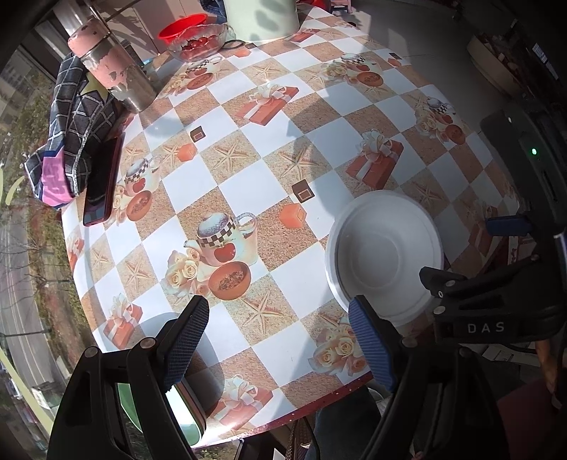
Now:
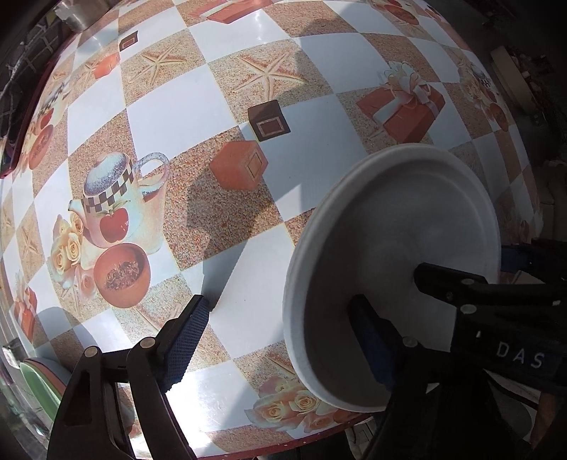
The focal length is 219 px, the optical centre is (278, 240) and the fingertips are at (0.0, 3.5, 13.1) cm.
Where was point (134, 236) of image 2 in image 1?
[240, 257]
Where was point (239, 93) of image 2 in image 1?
[285, 177]
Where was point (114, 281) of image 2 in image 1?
[225, 285]
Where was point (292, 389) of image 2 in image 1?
[336, 337]
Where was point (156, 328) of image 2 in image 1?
[254, 308]
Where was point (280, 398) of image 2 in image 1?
[330, 345]
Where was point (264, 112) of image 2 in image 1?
[300, 187]
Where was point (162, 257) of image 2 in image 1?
[258, 266]
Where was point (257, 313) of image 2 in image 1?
[311, 289]
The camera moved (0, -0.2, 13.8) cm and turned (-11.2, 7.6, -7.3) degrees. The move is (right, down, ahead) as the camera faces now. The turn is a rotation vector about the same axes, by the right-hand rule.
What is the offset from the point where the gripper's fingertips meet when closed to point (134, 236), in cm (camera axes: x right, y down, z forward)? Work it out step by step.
In image 1: (240, 257)
Lens distortion: too large to triangulate
Depth by eye ≈ 12.4 cm
Right of the camera ≈ -9.6 cm
Down from the camera ≈ -0.3 cm
From the fingertips = (right, down, depth) − fingertips = (-9.6, -0.3, 12.4) − (0.0, 3.5, 13.1) = (-9.6, -3.8, -0.7) cm
Between the fingers? no
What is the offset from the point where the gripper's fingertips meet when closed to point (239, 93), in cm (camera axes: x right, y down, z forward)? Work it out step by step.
In image 1: (285, 177)
Lens distortion: too large to triangulate
Depth by eye ≈ 12.3 cm
Right of the camera ≈ -2.7 cm
Down from the camera ≈ -10.1 cm
From the fingertips = (right, down, depth) − fingertips = (-2.7, -10.1, 12.3) − (0.0, 3.5, 13.1) = (-2.7, -13.6, -0.8) cm
Between the fingers? no
